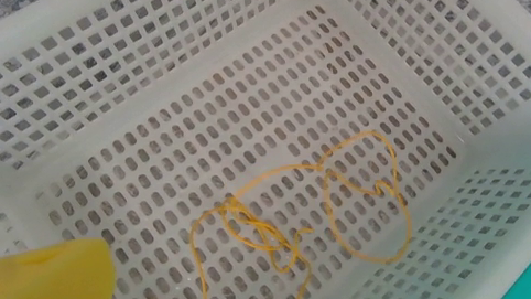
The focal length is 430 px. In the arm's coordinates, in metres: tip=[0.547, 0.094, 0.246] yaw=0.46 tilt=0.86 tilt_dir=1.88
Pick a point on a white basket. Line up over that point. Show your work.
White basket: pixel (512, 45)
Where the gripper would land: (273, 278)
Offset right in the picture ≈ 0.141 m
Offset up in the picture ≈ 0.136 m
Picture right, in the arm's axes = (cos(yaw), sin(yaw)) = (cos(0.46), sin(0.46)) = (0.896, 0.444)
Picture up, in the arm's axes = (-sin(yaw), cos(yaw)) = (-0.444, 0.896)
Move = offset right × picture right + offset up × picture up = 0.141 × (0.896, 0.444) + 0.136 × (-0.444, 0.896) = (0.066, 0.184) m
Goal = tip + move = (0.547, 0.094) + (0.066, 0.184) = (0.613, 0.278) m
Distance to move = √(0.066² + 0.184²) = 0.195 m
Already lined up (within 0.02 m)? 0.195 ≥ 0.02, so no
